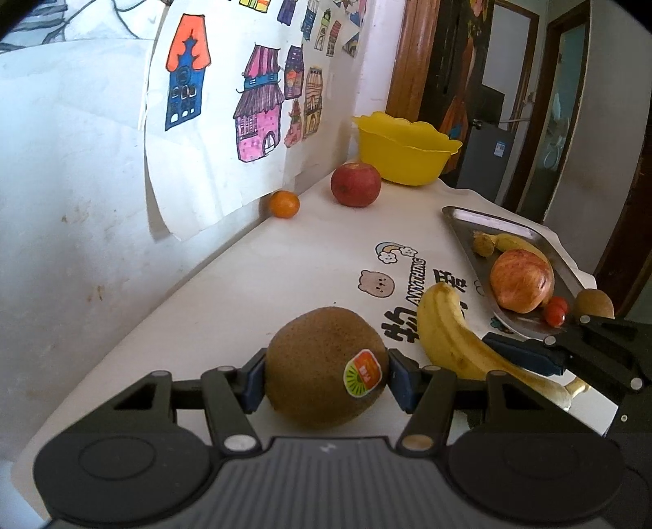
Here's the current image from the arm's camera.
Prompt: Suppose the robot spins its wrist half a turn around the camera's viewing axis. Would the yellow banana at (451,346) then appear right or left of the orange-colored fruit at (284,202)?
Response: left

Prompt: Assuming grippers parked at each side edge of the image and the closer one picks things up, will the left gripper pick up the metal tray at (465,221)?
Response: no

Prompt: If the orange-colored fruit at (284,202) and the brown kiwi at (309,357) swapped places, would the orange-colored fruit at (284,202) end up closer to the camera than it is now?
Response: yes

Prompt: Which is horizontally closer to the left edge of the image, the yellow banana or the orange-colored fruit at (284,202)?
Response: the orange-colored fruit

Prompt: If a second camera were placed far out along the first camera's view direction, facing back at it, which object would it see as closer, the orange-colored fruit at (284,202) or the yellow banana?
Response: the orange-colored fruit

